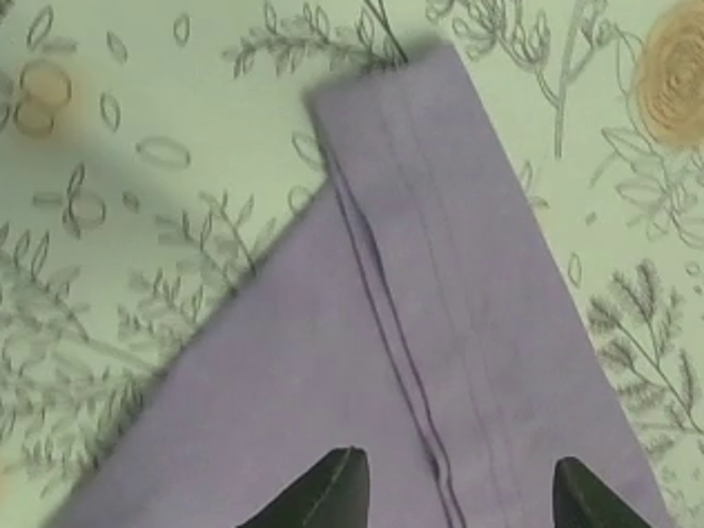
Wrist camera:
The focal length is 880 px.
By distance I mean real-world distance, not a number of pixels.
<question>How far is it from the point at (680,237) over to the point at (339,170)?</question>
<answer>11.5 centimeters.</answer>
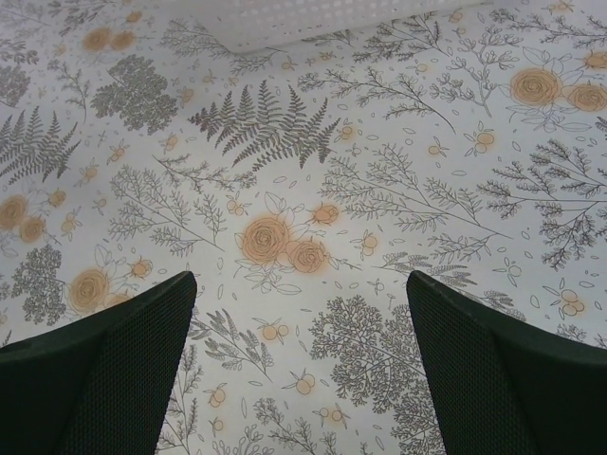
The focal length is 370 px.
<question>How far is it from the point at (315,51) over to the point at (358,240)?</question>
<answer>21.0 centimeters.</answer>
